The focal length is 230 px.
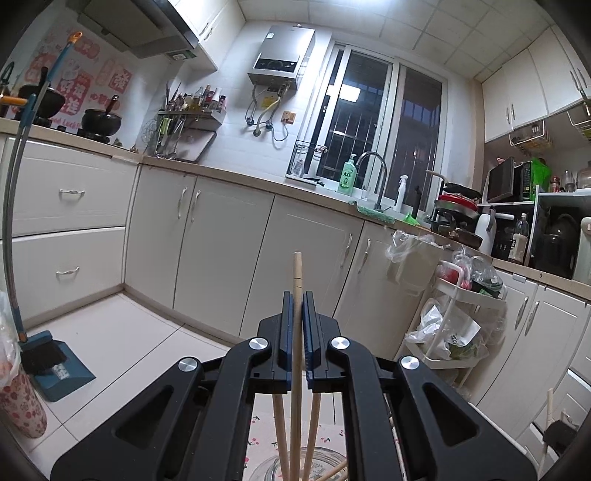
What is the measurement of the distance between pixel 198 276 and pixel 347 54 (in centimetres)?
215.4

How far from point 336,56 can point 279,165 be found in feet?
4.05

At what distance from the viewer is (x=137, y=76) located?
1072mm

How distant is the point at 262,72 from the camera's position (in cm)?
133.2

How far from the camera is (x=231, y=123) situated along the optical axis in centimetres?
153.9

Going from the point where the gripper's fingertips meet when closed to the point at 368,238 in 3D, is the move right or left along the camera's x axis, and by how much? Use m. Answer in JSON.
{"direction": "right", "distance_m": 0.313}

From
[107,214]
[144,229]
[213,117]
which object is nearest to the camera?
[107,214]

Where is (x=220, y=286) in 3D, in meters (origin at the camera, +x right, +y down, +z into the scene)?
(-0.343, 0.210, 1.013)

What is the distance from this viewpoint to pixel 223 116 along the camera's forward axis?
151.7 centimetres

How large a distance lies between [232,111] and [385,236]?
144.9 centimetres

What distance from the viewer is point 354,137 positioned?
1611 mm

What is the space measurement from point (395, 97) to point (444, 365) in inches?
78.07

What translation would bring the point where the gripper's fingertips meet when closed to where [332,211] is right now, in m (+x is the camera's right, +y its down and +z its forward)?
(0.164, -0.160, 0.807)

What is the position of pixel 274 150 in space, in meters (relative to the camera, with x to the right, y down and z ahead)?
(-0.135, -0.652, 1.544)

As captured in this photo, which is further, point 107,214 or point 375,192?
point 375,192

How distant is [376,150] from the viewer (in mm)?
1603

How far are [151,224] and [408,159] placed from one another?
1863 mm

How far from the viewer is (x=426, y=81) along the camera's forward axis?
4.984 feet

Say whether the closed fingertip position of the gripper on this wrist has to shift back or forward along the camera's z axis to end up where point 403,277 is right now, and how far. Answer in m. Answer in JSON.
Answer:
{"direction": "forward", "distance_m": 0.709}

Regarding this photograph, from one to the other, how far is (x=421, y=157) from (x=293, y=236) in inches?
55.50

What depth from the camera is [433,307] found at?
0.79 m

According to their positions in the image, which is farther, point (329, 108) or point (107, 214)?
point (329, 108)

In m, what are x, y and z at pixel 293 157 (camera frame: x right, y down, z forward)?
(-0.005, -0.601, 1.566)

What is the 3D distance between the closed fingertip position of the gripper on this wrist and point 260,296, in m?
0.90

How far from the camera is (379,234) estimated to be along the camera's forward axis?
0.93 metres

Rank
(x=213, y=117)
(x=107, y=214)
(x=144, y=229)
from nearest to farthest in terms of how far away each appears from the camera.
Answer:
(x=107, y=214) → (x=144, y=229) → (x=213, y=117)
